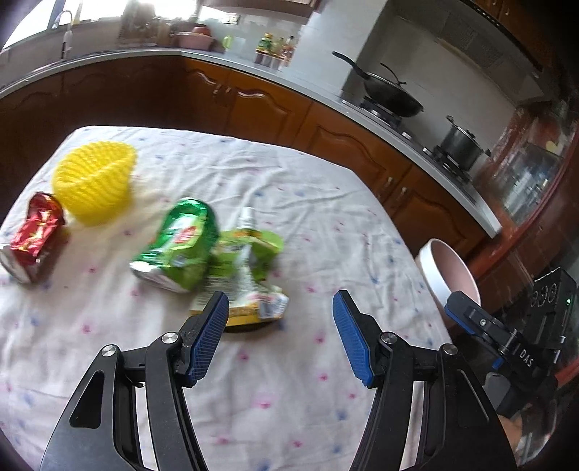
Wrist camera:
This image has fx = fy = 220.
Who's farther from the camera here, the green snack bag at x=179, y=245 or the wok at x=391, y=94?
the wok
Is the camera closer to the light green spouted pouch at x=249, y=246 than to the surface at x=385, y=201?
yes
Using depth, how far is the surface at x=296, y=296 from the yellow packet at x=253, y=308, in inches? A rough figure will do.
around 3 inches
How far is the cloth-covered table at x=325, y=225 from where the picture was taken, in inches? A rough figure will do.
around 13 inches
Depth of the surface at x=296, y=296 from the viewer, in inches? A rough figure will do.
around 9 inches
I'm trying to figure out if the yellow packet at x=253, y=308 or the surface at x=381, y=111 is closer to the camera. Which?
the yellow packet at x=253, y=308
